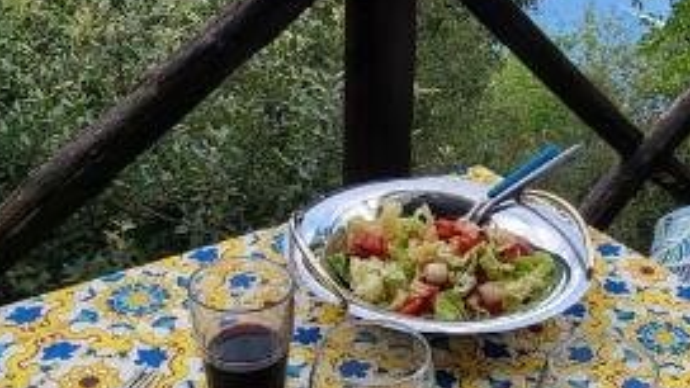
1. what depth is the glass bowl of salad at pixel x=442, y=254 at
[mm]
The glass bowl of salad at pixel x=442, y=254 has a depth from the camera of 804 millimeters.
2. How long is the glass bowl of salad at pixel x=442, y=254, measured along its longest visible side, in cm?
From one end to the other, the glass bowl of salad at pixel x=442, y=254 is roughly 21.9 centimeters.
